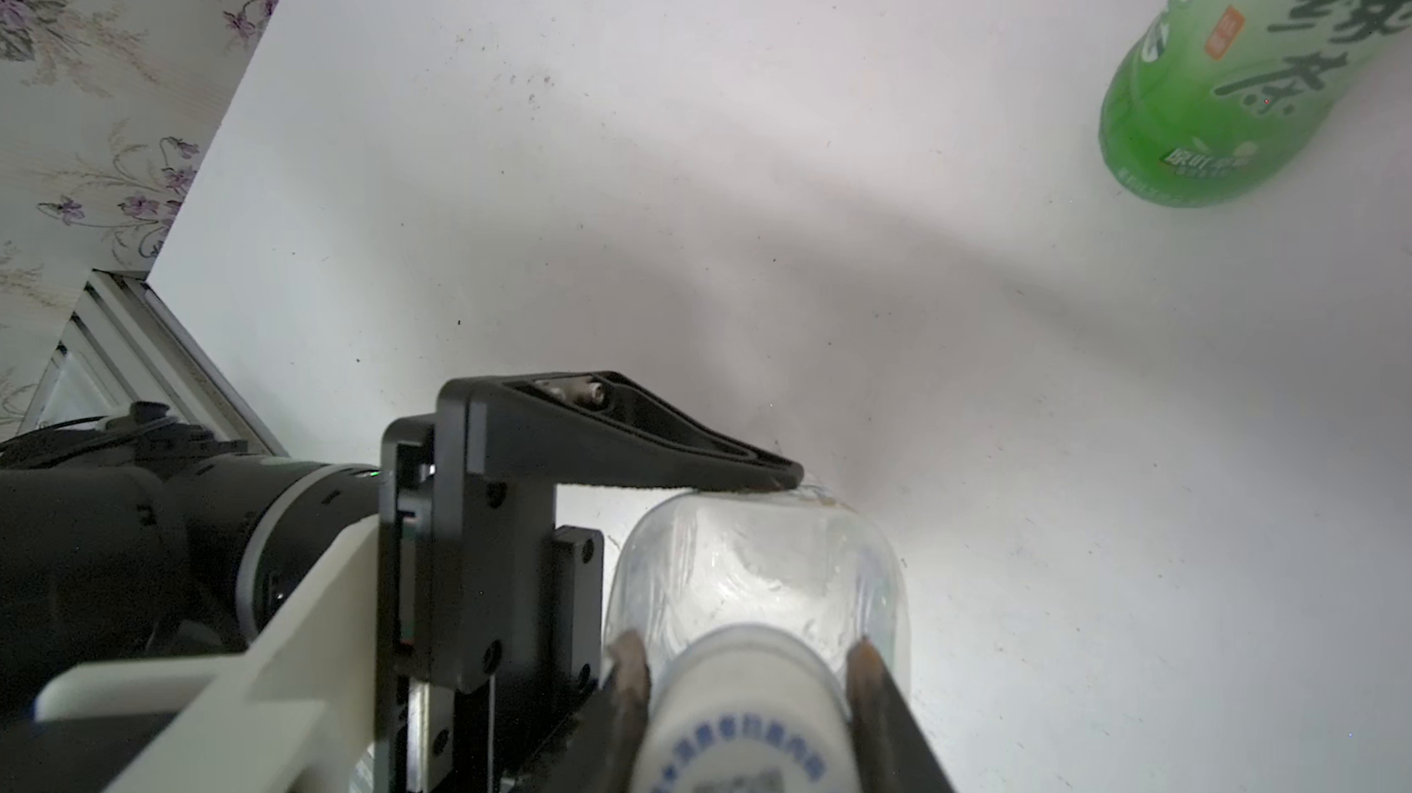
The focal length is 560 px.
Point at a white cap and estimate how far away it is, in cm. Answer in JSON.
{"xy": [744, 759], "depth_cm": 6.7}
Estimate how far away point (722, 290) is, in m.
0.303
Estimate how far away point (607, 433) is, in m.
0.128
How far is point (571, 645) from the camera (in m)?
0.149
